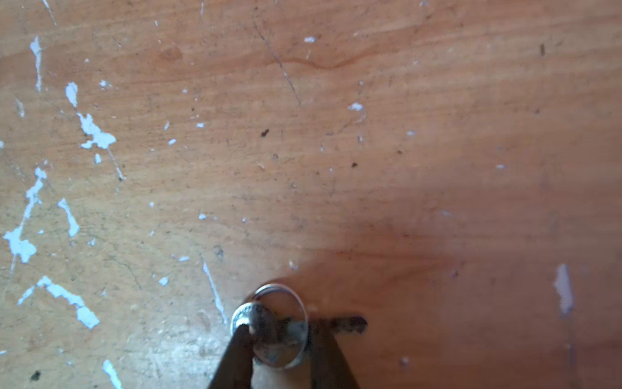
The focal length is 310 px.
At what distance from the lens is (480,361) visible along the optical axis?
0.098m

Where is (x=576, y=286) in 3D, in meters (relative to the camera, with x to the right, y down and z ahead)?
(0.072, 0.023, 0.094)

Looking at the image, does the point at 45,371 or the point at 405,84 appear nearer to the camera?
the point at 405,84

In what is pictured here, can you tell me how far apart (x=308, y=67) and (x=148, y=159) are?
0.068 metres

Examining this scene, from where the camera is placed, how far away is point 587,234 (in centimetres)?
9.3

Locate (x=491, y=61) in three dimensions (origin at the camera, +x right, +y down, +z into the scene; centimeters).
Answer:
(5.4, -3.8, 9.4)

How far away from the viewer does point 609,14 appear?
9.0 centimetres

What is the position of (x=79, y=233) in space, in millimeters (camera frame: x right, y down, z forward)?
(-92, 15, 114)

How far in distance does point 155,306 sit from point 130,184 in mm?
44

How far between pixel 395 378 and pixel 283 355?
0.114ft

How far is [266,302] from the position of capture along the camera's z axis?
0.345 feet

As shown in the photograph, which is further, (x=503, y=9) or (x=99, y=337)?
(x=99, y=337)

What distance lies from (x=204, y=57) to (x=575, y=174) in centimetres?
12.1

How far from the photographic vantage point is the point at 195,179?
0.108 m

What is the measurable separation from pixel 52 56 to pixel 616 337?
0.210 meters

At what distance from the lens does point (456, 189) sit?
0.097 meters

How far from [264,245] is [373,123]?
0.052 metres

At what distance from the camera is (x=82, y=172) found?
11.4cm

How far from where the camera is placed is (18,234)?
118mm

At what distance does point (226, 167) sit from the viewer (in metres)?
0.106
